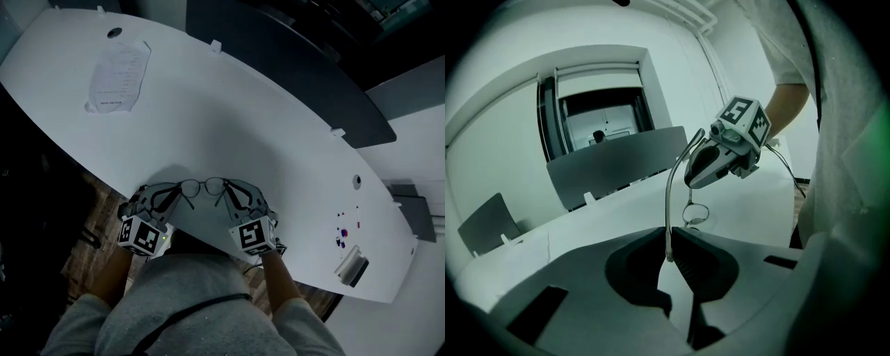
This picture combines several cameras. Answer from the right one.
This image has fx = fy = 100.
> From the camera, how far is point (656, 223)?
About 9.3 inches.
> From the camera, how far is the lens near (694, 213)?
About 9.2 inches.
> From the camera, how far is point (583, 229)?
About 10.1 inches.
> From the camera, how far is point (575, 124)?
About 30.7 inches.
> From the camera, how far is point (621, 114)?
About 40.0 inches.
> From the camera, how far is point (616, 122)?
About 39.7 inches.
> What depth would a depth sensor at the camera report for point (743, 233)?
About 5.8 inches.
> How far is it from the lens near (694, 213) over to point (656, 223)?
About 3.7 inches.
